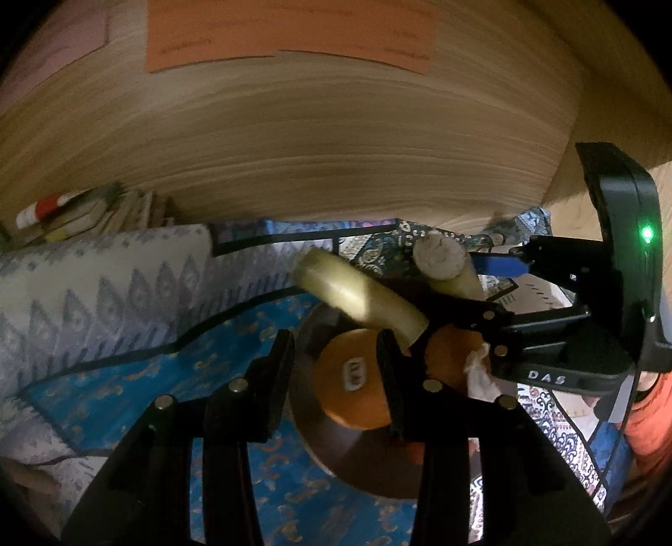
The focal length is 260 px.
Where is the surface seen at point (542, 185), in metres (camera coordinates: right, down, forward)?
(0.336, -0.139, 0.303)

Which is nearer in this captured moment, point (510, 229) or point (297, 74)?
point (297, 74)

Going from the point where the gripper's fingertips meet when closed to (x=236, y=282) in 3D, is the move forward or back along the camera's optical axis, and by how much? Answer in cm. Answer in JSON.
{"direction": "forward", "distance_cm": 3.9}

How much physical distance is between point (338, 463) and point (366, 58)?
0.884ft

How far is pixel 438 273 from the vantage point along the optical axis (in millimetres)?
175

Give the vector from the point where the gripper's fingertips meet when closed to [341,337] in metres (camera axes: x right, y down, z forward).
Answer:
(0.004, 0.007, 0.027)

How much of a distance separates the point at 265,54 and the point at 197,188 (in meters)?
0.11

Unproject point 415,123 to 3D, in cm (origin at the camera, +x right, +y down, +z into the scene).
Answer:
(6.7, -12.4, 18.5)

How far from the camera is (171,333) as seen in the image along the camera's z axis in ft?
0.37

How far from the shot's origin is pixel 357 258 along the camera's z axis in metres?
0.24

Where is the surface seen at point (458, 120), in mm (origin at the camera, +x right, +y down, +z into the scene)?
(114, -140, 192)

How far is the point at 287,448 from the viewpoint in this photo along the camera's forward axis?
0.470 feet

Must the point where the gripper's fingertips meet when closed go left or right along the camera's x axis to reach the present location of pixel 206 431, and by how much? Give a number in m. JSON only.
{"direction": "left", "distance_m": 0.036}

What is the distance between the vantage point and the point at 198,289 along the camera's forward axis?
13.1 cm

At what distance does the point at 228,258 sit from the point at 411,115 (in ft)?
0.59

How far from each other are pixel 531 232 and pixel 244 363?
1.377 ft

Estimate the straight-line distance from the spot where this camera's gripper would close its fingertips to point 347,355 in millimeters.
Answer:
22

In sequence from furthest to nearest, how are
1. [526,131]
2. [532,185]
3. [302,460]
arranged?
[532,185] → [526,131] → [302,460]

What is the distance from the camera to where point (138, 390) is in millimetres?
107

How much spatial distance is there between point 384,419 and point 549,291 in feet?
1.07

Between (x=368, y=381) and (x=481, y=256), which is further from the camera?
(x=481, y=256)

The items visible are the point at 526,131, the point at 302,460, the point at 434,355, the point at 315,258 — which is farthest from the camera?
the point at 526,131

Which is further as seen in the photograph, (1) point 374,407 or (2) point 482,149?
(2) point 482,149

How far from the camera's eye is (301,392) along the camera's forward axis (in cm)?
16.0

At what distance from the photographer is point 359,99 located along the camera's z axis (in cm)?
15.9

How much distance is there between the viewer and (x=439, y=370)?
0.523 ft

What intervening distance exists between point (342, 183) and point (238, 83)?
119 millimetres
